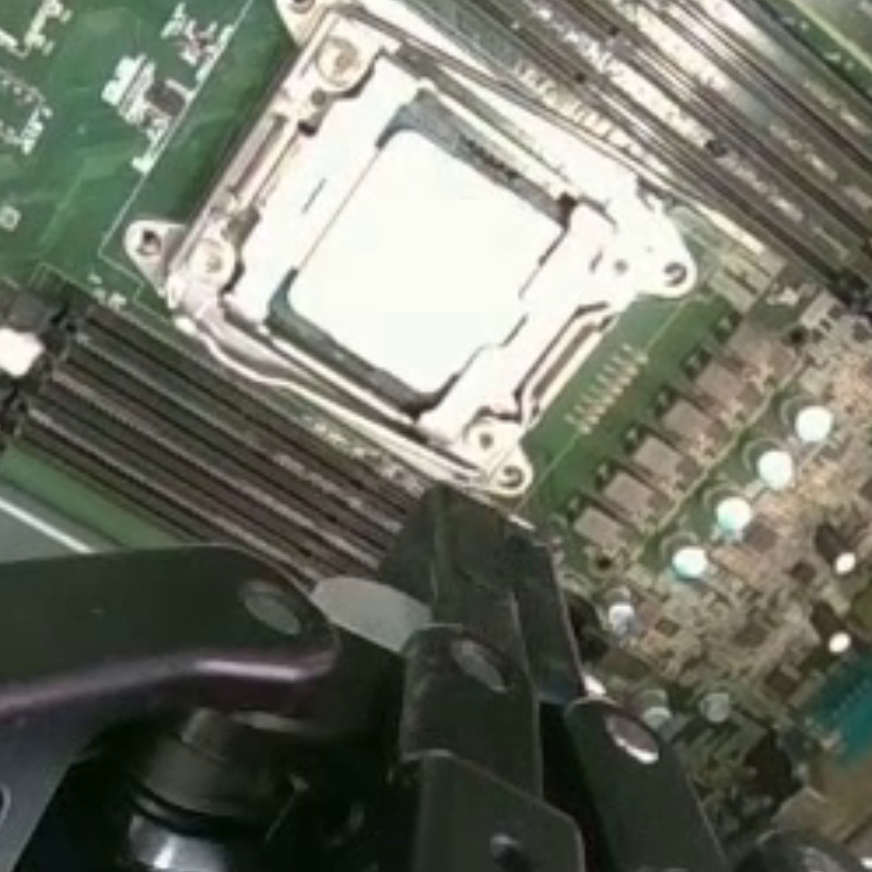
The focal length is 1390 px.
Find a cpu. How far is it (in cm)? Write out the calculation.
Location: (421, 257)
Edges: (361, 361), (485, 175)
Span in the image = √((485 − 361)² + (361 − 175)²) = 224 px
Physical span ≈ 4.5 cm
Depth = focal length × physical span ÷ span in the image = 1390 × 4.5 ÷ 224 = 27.9 cm
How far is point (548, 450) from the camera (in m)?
0.32
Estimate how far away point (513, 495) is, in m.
0.32
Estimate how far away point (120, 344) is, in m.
0.29
